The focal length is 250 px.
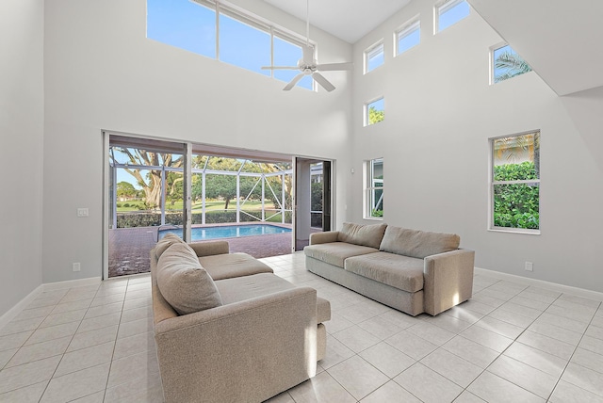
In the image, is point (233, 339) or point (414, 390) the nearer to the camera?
point (233, 339)

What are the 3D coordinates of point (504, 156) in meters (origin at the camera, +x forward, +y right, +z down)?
(4.03, 3.30, -0.73)

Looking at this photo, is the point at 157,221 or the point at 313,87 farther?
the point at 157,221

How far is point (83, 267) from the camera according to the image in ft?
11.7

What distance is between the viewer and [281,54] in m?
5.69

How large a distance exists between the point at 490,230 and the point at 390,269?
246cm

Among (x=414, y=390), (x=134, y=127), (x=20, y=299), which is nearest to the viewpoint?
(x=414, y=390)

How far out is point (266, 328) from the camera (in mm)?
1466

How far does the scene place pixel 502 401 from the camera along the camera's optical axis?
1.53 meters

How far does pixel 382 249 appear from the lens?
376 centimetres

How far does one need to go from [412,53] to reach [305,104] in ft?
8.05

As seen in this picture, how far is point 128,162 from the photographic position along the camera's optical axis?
5555 millimetres

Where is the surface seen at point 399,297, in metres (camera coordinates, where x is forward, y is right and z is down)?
(2.69, 1.06, 1.04)

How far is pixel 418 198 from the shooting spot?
5082 millimetres

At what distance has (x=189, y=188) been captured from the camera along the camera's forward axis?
4.52 meters

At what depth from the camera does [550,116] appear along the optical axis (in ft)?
11.3

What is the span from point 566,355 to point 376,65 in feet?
20.7

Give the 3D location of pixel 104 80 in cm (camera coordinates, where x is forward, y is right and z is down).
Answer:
(370, -295, -181)

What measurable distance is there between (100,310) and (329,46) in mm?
6832

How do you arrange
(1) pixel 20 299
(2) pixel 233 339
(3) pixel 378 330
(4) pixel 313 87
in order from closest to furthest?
(2) pixel 233 339
(3) pixel 378 330
(1) pixel 20 299
(4) pixel 313 87

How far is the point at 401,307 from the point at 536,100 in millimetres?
3583

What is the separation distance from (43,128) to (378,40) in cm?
658

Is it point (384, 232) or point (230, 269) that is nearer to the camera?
point (230, 269)
